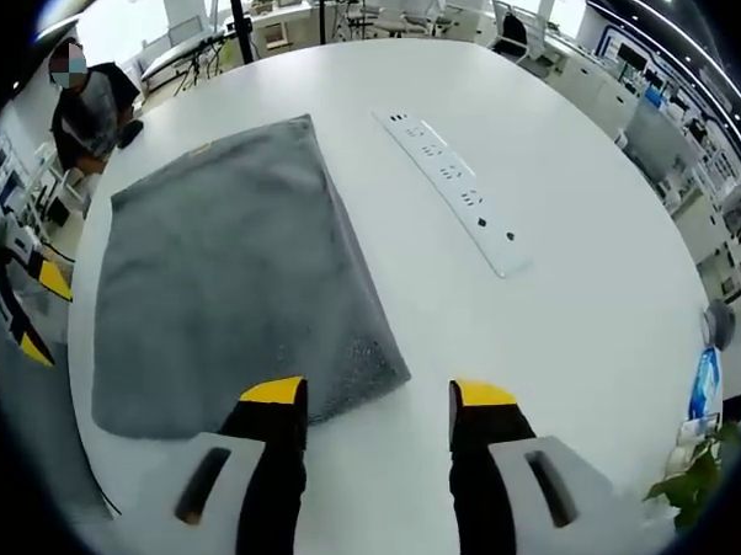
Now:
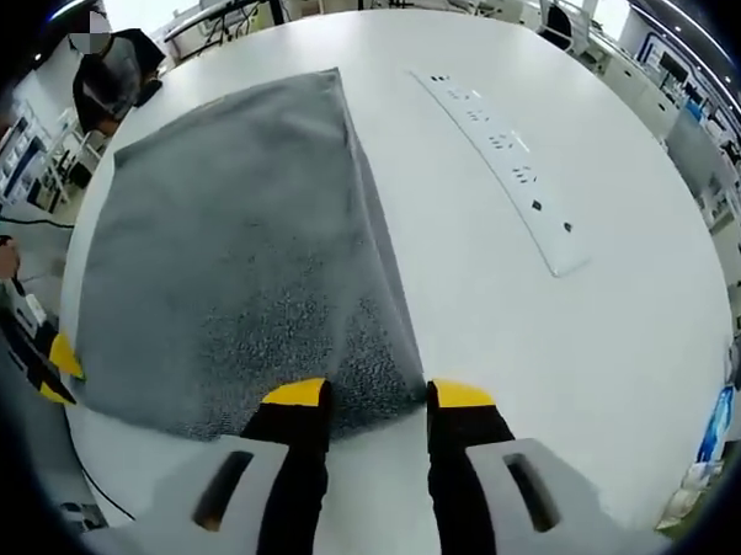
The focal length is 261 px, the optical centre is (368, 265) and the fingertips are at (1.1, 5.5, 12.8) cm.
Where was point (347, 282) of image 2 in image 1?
[337, 306]
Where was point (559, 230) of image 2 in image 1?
[502, 240]
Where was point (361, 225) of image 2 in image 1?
[345, 260]
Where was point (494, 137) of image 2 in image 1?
[445, 168]
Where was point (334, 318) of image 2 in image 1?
[327, 336]
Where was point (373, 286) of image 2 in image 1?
[357, 304]
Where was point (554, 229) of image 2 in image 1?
[498, 240]
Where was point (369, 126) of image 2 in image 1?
[340, 166]
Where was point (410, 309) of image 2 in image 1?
[388, 320]
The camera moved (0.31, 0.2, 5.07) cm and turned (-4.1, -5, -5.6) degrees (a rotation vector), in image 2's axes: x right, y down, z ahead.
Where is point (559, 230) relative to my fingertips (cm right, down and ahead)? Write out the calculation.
In image 1: (502, 240)
Lens distortion: too large to triangulate
Depth ≈ 16.4 cm
Right of the camera ≈ 15.1 cm
Down from the camera ≈ -2.7 cm
Offset = (right, down, depth) - fingertips = (15.1, -2.7, 16.4) - (1.1, 5.5, 12.8) = (14.0, -8.2, 3.6) cm
Is that point where the fingertips would close? no
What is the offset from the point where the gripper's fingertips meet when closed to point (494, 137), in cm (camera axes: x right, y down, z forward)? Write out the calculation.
In image 1: (445, 168)
Lens distortion: too large to triangulate
Depth ≈ 20.3 cm
Right of the camera ≈ 11.9 cm
Down from the camera ≈ -12.1 cm
Offset = (right, down, depth) - fingertips = (11.9, -12.1, 20.3) - (1.1, 5.5, 12.8) = (10.8, -17.6, 7.5) cm
Is that point where the fingertips would close? no
